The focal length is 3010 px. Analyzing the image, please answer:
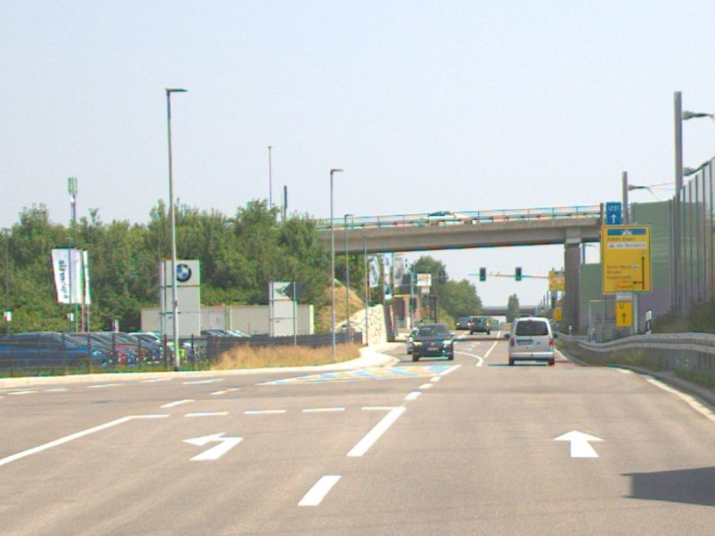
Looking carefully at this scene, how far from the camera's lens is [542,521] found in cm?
1958

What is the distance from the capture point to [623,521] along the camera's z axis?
1967 centimetres

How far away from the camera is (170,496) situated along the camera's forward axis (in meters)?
22.3

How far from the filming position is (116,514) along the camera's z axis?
20676 mm

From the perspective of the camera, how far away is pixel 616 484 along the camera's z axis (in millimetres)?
23181

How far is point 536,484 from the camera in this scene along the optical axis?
23.2m

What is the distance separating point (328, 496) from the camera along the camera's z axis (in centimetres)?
2166

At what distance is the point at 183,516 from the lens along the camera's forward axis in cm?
2037

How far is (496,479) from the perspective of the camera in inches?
937
